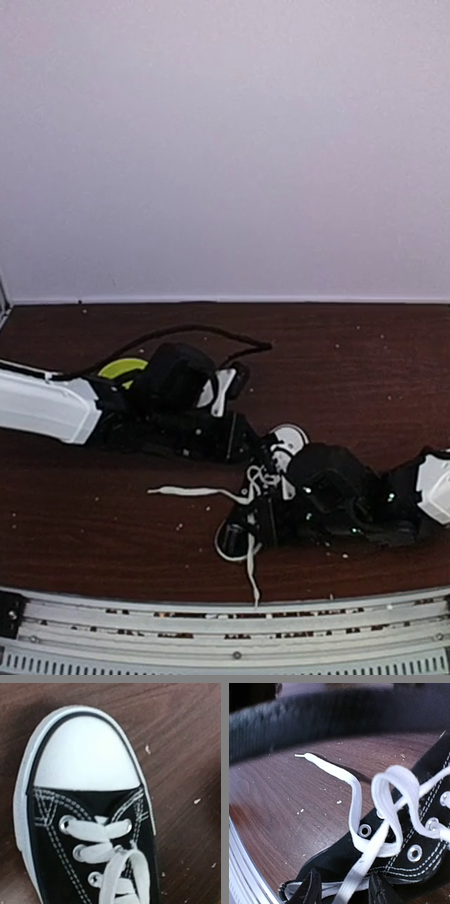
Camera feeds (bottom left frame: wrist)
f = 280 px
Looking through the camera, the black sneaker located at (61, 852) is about 14 centimetres away.
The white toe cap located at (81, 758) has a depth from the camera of 15 centimetres.
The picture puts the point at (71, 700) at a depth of 20 centimetres.
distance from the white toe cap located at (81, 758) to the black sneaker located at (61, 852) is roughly 5 centimetres
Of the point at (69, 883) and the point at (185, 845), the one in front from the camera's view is the point at (69, 883).
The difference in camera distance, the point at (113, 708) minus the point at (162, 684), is -3 centimetres.
